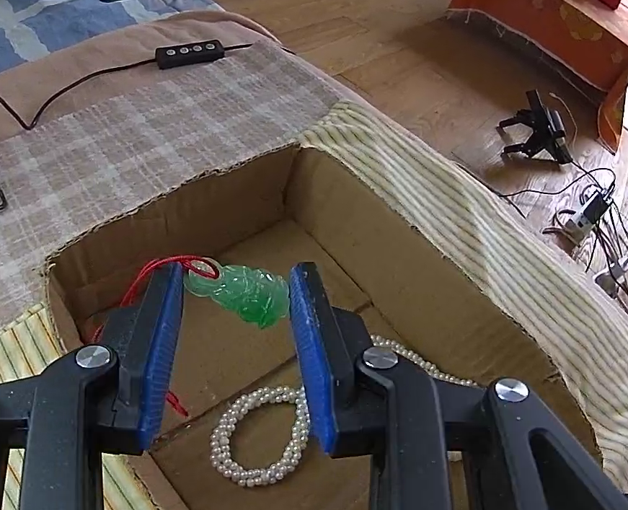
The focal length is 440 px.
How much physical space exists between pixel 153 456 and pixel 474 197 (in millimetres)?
293

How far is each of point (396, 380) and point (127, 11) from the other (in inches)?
21.46

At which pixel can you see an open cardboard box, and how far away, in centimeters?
[402,270], 24.7 centimeters

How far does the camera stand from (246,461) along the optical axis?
7.95 inches

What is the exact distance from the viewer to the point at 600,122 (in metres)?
1.190

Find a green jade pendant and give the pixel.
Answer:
[248,295]

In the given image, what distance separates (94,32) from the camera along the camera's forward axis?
40.9cm

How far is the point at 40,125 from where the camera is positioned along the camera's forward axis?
0.967 ft

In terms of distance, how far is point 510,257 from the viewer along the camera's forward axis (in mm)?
322

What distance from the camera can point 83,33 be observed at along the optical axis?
1.320ft

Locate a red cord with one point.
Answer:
(166, 260)

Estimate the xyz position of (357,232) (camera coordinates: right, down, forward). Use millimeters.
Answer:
(25, -13, 259)

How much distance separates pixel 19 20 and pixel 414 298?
54.0 cm

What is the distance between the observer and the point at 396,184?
1.093ft

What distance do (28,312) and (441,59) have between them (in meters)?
1.274

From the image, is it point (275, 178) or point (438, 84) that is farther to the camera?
point (438, 84)

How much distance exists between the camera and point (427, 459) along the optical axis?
0.064m

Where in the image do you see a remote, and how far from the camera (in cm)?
(192, 55), 38.1 cm

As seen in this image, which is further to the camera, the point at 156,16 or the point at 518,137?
the point at 518,137

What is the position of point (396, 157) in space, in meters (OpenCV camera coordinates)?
(0.069, -0.077, 0.354)

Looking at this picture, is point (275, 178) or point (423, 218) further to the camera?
point (423, 218)
